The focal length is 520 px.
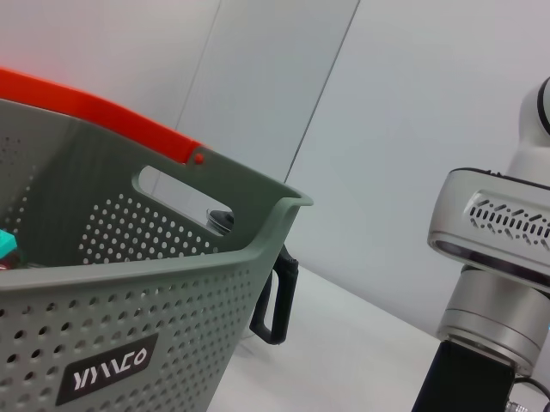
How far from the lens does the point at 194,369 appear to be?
0.33m

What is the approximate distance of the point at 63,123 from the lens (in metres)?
0.46

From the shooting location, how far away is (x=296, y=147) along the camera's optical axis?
0.94 meters

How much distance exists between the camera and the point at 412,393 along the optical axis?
2.021 feet

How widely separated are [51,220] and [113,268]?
29.3 cm

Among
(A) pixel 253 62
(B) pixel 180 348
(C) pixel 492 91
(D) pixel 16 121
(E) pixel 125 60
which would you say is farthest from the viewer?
(C) pixel 492 91

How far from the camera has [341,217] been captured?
0.93 meters

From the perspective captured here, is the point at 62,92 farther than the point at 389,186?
No

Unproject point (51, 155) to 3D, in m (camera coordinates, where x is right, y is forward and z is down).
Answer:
(-0.190, 0.460, -0.047)

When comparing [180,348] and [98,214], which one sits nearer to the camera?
[180,348]

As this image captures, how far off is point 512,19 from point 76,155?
0.68 meters

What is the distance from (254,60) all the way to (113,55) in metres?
0.26

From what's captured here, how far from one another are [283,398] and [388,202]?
489 millimetres

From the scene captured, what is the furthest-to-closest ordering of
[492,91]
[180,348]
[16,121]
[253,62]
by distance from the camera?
[492,91], [253,62], [16,121], [180,348]

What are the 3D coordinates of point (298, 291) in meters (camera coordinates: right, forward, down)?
(0.045, 0.806, 0.127)

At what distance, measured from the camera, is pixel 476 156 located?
2.763 ft

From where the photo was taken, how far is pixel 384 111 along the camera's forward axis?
0.89 meters

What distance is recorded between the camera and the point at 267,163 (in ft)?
2.85

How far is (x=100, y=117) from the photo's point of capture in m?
0.47

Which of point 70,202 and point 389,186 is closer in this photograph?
point 70,202

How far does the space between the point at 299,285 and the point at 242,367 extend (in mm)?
334

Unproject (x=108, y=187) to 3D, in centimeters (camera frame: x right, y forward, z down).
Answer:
(-14.5, 47.6, -2.0)

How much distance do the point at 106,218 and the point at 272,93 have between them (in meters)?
0.40
